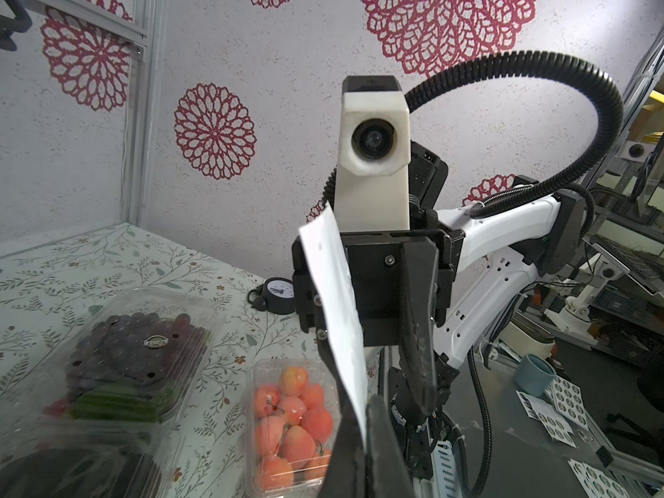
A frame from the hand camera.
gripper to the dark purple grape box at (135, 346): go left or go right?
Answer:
Left.
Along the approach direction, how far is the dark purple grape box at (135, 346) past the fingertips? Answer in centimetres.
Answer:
20.3 cm.
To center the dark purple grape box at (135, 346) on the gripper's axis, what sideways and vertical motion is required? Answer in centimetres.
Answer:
29.5 cm left, then 17.2 cm down.
